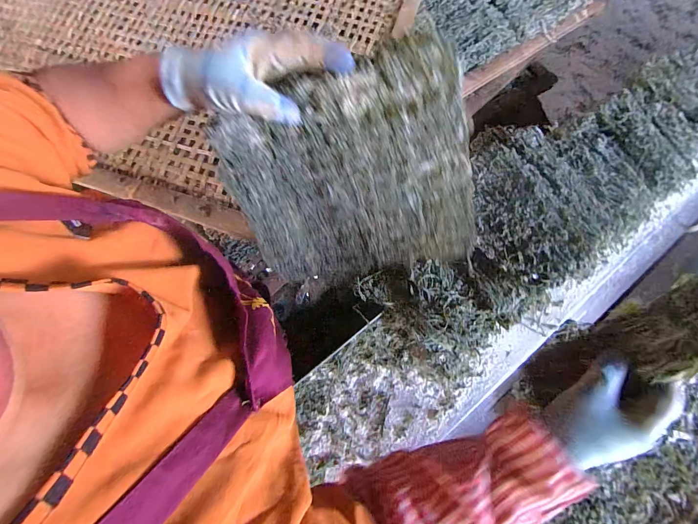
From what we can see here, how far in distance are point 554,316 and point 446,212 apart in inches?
15.30

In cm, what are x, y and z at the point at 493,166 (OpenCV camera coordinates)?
(20.2, -13.2, 44.6)

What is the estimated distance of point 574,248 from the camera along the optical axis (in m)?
0.438

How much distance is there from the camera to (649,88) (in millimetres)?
670

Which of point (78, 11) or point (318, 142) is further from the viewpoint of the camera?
point (78, 11)

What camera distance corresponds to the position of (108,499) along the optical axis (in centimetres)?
15.9

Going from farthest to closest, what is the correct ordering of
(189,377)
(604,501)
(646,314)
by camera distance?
(604,501), (646,314), (189,377)

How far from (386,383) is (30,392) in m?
0.460

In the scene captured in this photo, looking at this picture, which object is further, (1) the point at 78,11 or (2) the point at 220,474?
(1) the point at 78,11

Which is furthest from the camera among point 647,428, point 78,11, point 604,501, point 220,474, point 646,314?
point 78,11

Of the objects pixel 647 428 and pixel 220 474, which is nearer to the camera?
pixel 220 474

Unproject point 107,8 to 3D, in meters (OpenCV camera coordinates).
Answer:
(-0.500, -0.526, 0.664)

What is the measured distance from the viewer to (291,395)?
33.3 cm

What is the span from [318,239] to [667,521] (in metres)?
0.694

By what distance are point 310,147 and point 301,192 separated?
0.051 meters

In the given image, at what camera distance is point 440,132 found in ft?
0.954

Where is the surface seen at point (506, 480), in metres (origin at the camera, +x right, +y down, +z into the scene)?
(0.141, 0.196, 0.288)

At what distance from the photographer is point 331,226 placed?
14.77 inches

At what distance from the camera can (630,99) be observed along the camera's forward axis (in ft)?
2.086

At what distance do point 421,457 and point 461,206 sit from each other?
0.881 feet

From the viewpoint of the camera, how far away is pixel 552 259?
1.468ft

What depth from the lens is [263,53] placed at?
267mm

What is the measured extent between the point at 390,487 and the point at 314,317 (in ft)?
0.961
